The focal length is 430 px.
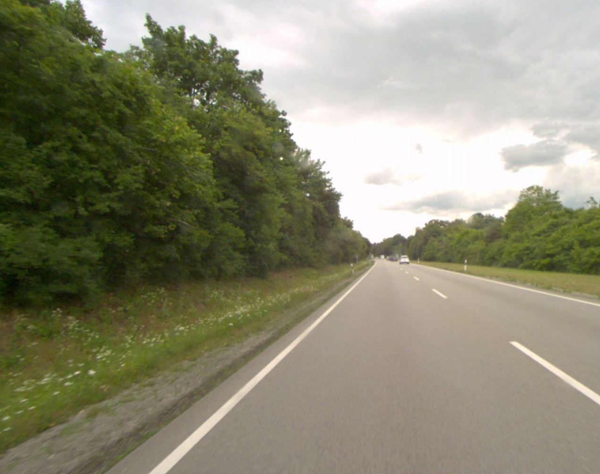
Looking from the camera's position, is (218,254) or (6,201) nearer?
(6,201)

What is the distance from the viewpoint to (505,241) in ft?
209

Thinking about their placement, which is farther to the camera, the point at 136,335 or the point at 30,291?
the point at 136,335

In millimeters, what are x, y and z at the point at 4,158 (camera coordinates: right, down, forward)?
(-5070, -1349, 9004)

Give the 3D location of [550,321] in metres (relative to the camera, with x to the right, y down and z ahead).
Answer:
(5.95, 1.98, 9.13)

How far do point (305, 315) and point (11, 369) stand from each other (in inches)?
277

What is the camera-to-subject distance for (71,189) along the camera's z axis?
11396 millimetres

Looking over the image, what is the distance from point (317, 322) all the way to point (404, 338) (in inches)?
130

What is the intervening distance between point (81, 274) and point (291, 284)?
18294 mm

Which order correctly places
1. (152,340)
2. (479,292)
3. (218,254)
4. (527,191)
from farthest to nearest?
(527,191) → (218,254) → (479,292) → (152,340)

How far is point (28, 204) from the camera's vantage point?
32.1 ft

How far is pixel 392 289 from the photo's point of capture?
20.5 metres

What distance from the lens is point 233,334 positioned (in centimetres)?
1007

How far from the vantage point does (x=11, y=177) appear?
30.3 ft

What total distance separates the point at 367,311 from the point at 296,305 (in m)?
3.58

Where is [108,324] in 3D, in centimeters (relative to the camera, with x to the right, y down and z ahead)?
(-413, 201, 1067)

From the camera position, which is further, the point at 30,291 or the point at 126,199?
the point at 126,199

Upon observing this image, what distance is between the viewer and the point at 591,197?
1708 inches

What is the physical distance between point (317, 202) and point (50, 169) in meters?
31.9

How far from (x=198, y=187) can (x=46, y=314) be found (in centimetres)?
620

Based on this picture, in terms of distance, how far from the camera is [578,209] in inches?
1724

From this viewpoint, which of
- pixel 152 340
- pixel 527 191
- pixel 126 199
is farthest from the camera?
pixel 527 191

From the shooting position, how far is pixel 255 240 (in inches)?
914
